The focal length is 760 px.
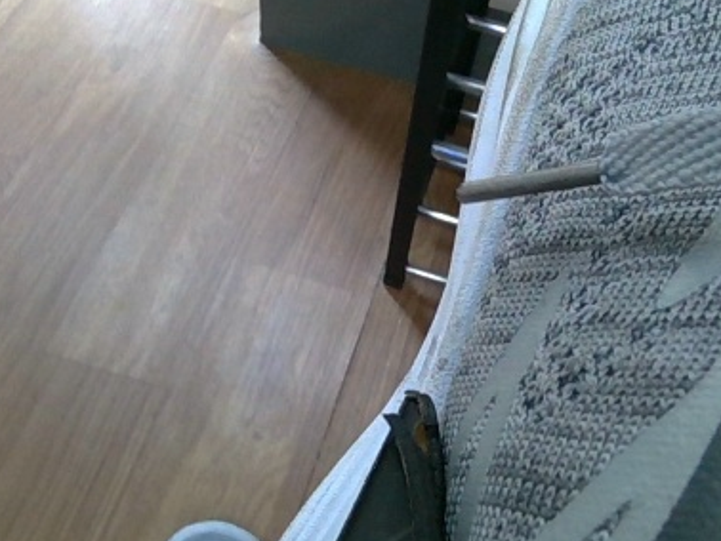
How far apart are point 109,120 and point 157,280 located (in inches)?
7.47

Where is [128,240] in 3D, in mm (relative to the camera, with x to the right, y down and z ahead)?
(-206, -27, 681)

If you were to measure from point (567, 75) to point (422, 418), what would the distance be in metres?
0.054

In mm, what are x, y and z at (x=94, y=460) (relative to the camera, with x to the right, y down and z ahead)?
(-204, 145, 590)

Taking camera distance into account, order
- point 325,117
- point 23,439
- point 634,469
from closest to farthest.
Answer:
point 634,469, point 23,439, point 325,117

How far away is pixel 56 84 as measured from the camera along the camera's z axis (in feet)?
2.514

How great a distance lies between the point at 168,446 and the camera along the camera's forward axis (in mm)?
596

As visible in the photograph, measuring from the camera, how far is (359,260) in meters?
0.682

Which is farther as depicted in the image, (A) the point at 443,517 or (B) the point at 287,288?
(B) the point at 287,288

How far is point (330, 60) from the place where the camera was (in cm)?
74.5

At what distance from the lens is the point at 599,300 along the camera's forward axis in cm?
8.3

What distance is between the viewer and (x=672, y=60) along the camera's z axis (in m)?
0.096

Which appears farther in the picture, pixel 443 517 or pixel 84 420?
pixel 84 420

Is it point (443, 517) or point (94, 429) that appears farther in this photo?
point (94, 429)

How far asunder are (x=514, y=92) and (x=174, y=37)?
2.476 feet

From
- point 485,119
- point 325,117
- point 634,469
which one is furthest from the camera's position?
point 325,117

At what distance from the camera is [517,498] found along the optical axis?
0.260ft

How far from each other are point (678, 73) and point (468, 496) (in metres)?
0.058

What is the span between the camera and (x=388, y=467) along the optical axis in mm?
85

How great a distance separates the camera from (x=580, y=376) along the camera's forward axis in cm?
7.9

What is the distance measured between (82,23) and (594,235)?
0.837m

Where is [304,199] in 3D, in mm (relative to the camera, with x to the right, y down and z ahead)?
(-52, -67, 712)
